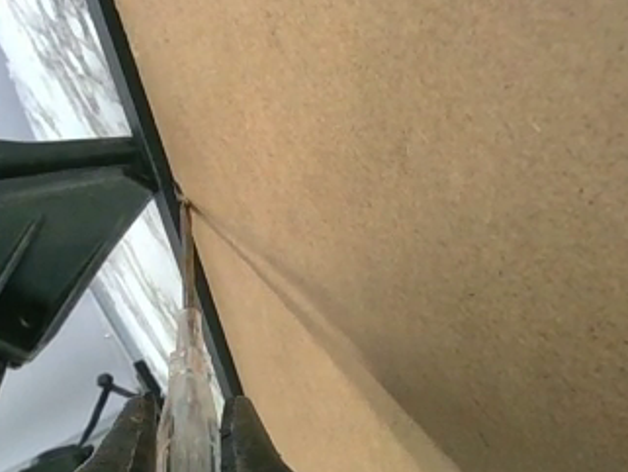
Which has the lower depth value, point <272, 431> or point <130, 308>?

point <272, 431>

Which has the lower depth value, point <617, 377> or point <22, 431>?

point <617, 377>

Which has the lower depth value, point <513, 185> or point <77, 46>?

point <513, 185>

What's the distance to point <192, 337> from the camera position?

roughly 6.4 in

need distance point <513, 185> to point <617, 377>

roughly 0.9 in

